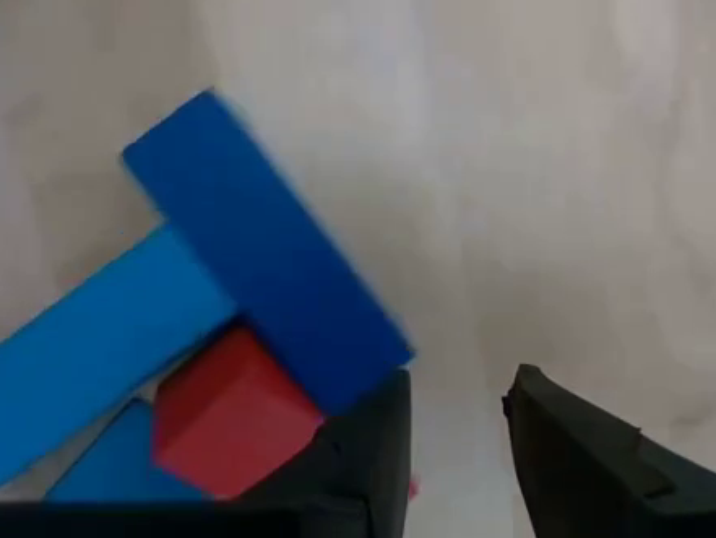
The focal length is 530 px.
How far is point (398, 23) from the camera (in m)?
0.119
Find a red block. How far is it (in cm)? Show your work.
Position in the image: (237, 416)
Endpoints: (164, 469), (285, 373)
Size in the image = √((285 - 164)² + (469 - 373)²) = 154 px
Real size ≈ 3.0 cm
Depth = focal length · real size / size in the image = 530 · 3.0 / 154 = 10.3 cm
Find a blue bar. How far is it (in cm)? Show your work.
Position in the image: (72, 364)
Endpoints: (28, 324), (95, 416)
Size in the image = √((95 - 28)² + (416 - 324)²) = 114 px
Real size ≈ 2.3 cm
Depth = focal length · real size / size in the image = 530 · 2.3 / 114 = 10.7 cm
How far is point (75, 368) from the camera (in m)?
0.109
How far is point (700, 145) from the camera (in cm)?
13.0
